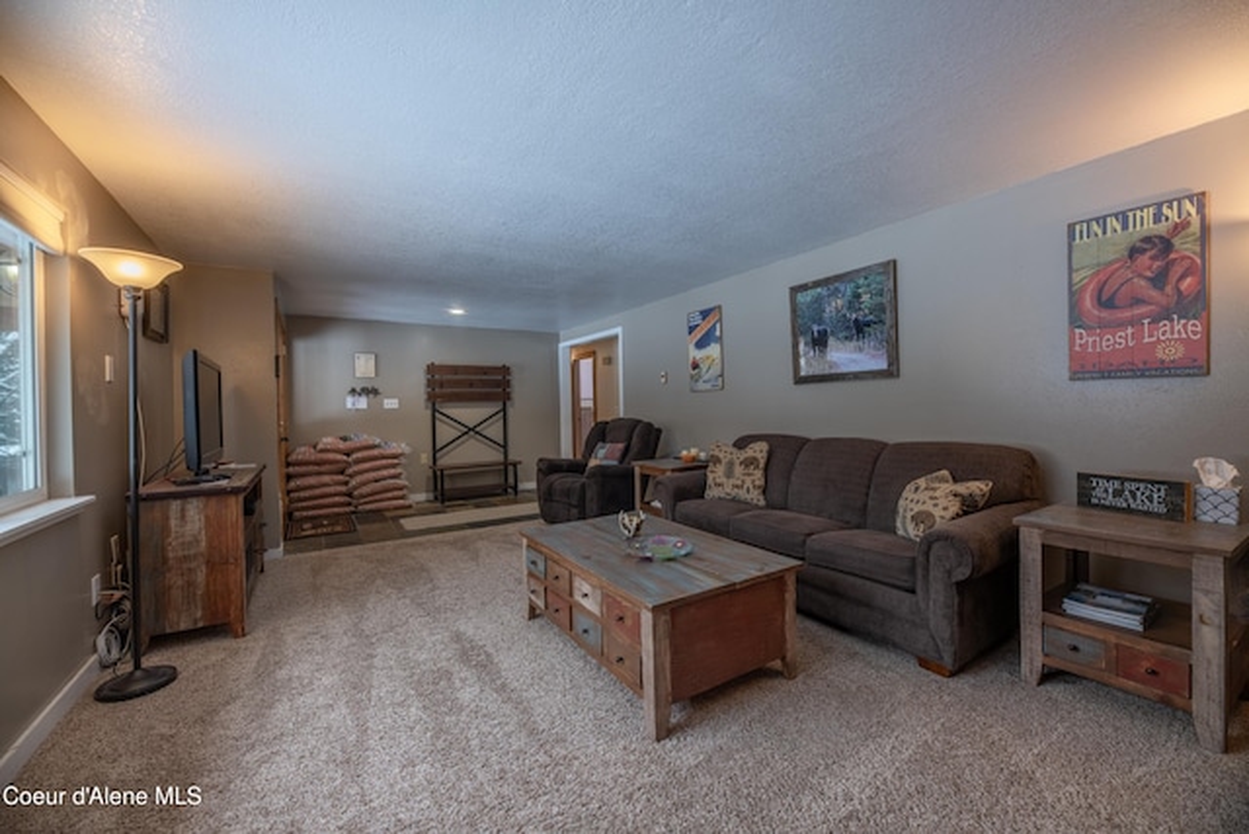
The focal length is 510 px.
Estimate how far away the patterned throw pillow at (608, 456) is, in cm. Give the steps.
Edge pixels: (587, 467), (625, 444)
Physical size ≈ 43.3 cm
Size in pixels = √((625 − 587)² + (467 − 444)²) = 44 px
Depth = focal length × physical size ÷ size in pixels = 510 × 43.3 ÷ 44 = 501.9 cm
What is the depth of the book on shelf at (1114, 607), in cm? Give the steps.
Edge pixels: (1062, 597), (1154, 617)
Physical size ≈ 36.3 cm
Size in pixels = √((1154 − 1062)² + (617 − 597)²) = 94 px
Depth = focal length × physical size ÷ size in pixels = 510 × 36.3 ÷ 94 = 196.9 cm
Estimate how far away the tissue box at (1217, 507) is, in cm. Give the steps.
Edge pixels: (1193, 504), (1240, 504)
Physical size ≈ 17.4 cm
Size in pixels = 1240 − 1193 = 47 px
Depth = focal length × physical size ÷ size in pixels = 510 × 17.4 ÷ 47 = 188.8 cm
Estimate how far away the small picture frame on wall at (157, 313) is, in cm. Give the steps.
Edge pixels: (162, 283), (161, 343)
Physical size ≈ 37.5 cm
Size in pixels = √((162 − 161)² + (343 − 283)²) = 60 px
Depth = focal length × physical size ÷ size in pixels = 510 × 37.5 ÷ 60 = 318.8 cm
